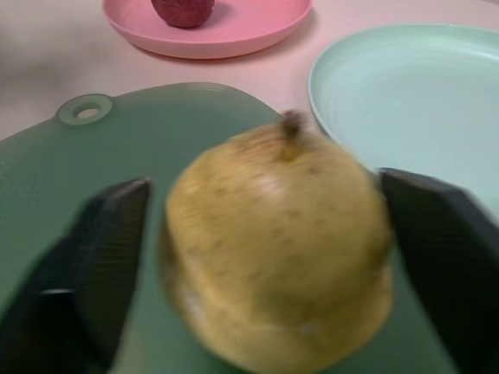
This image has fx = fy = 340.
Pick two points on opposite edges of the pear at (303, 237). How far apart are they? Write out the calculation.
True size ≈ 5.9 cm
Endpoints: (176, 310), (379, 195)
Size in pixels = √((379 − 176)² + (310 − 195)²) = 233 px
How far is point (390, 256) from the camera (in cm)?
13.1
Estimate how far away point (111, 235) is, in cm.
6.9
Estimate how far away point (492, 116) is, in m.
0.214
